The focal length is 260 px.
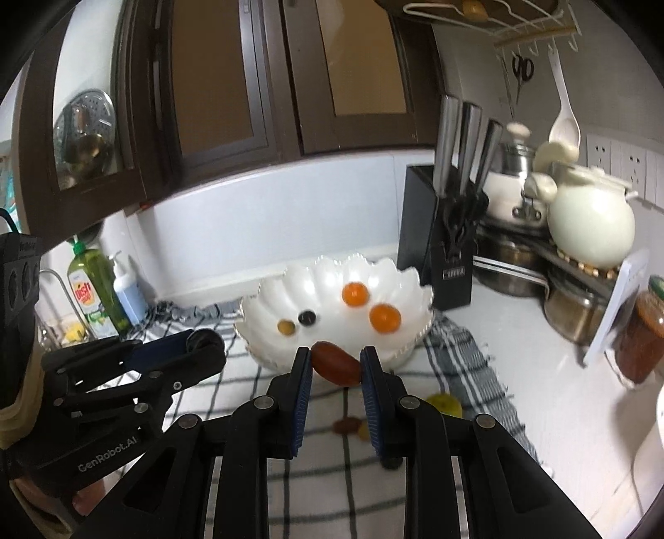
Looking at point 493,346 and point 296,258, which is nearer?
point 493,346

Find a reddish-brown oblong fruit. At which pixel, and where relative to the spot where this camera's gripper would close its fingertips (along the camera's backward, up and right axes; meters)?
(337, 364), offset (0.013, -0.001, 0.000)

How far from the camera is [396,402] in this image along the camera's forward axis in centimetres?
7.9

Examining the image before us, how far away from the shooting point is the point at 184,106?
17.29 inches

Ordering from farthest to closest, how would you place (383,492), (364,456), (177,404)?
(177,404)
(364,456)
(383,492)

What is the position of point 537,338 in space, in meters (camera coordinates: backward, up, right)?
(-0.304, -0.083, 0.316)

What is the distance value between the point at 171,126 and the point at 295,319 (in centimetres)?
57.8

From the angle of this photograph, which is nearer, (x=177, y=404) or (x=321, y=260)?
(x=177, y=404)

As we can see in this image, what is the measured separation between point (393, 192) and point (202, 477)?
52.5 centimetres

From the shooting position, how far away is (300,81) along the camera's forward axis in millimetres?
402

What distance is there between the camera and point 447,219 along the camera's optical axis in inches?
11.88

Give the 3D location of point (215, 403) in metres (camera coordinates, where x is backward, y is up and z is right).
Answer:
(-0.291, -0.160, -0.163)

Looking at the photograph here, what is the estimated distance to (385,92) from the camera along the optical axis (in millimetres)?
457

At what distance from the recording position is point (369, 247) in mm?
539

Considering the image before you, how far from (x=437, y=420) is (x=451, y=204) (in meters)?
0.284

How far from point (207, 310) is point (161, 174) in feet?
1.053

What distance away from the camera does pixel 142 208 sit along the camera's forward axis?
16.35 inches

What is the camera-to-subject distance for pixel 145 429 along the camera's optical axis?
0.223 feet
